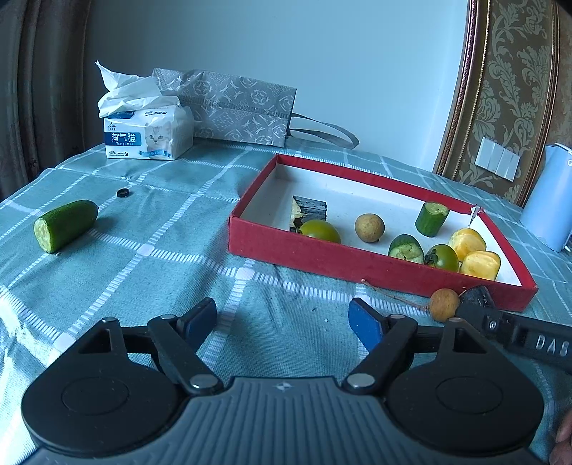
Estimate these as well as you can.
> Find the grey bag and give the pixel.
(235, 107)
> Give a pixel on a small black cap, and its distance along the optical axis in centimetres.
(123, 193), 26cm
